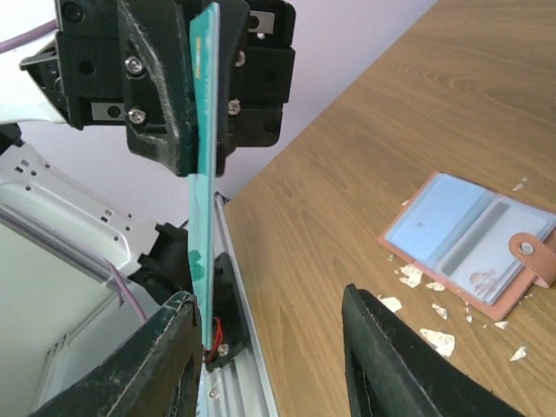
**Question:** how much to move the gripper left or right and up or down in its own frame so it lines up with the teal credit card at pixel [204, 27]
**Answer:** Go 1.7 centimeters to the left and 6.2 centimeters up.

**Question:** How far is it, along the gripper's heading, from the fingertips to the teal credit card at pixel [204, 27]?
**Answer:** Approximately 3.3 centimeters.

